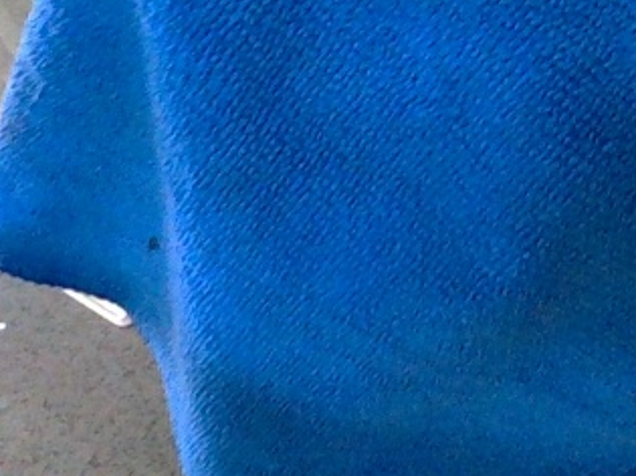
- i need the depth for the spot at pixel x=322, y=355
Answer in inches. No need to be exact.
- Depth: 6 in.
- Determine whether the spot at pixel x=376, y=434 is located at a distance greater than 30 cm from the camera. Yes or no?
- no
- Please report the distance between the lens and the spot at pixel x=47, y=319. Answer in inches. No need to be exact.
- 22 in.
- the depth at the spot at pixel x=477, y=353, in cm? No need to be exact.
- That's 16 cm.
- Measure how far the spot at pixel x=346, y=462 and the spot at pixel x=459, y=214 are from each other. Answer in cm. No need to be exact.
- Just about 7 cm.
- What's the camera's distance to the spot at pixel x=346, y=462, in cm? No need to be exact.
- Its depth is about 18 cm.
